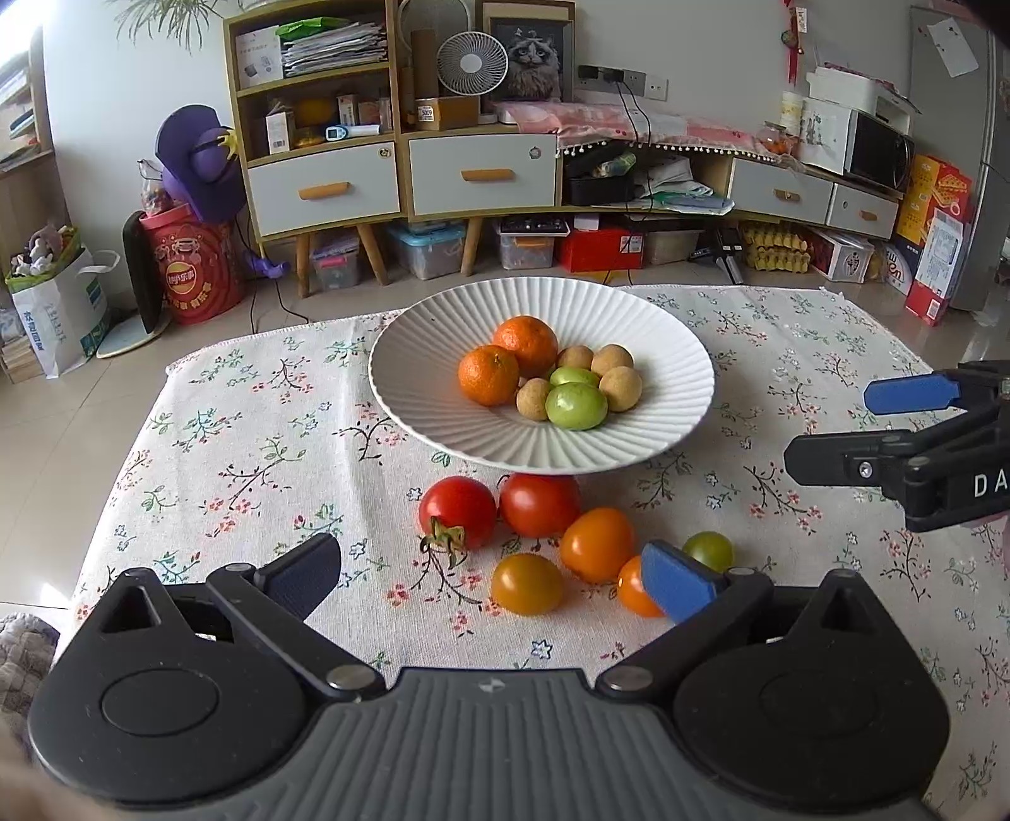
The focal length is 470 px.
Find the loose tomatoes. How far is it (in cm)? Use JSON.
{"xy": [457, 513], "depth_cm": 21.0}
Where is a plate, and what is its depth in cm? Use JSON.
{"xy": [409, 403], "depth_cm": 25.2}
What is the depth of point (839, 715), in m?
0.039
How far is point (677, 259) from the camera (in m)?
1.283
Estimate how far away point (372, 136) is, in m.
0.901
